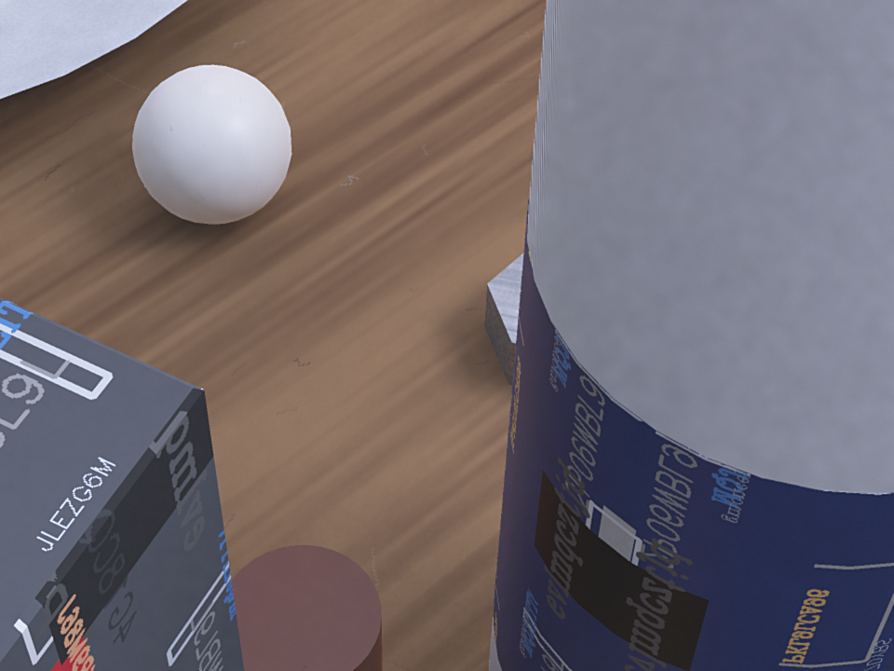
[request] Between the ball at pixel <211, 144> and the spot at <816, 569>, which is further from where the shot was taken?
[reply] The ball at pixel <211, 144> is deeper.
[request] Looking at this photo, what's the depth of the spot at <442, 517>? A rough figure will do.
[reply] 417 millimeters, roughly.
[request] I'd like the distance from the camera to the spot at <440, 89>. A rough figure will do.
[reply] That's 501 millimeters.
[request] Let me know the depth of the spot at <710, 664>. A rough figure will do.
[reply] Somewhere near 282 millimeters.
[request] Looking at this photo, what's the depth of the spot at <334, 329>? A rough figure will do.
[reply] Roughly 450 millimeters.
[request] From the ball at pixel <211, 144>, how far is the spot at <334, 329>? A rough figure will do.
[reply] approx 54 millimeters
[request] From the camera, how far is the spot at <422, 121>? A rough figure will do.
[reply] The spot at <422, 121> sits about 494 millimeters away.
[request] How long would a straight line from the spot at <841, 213> to the spot at <710, 664> be? A rough figure will do.
[reply] Around 105 millimeters, point to point.
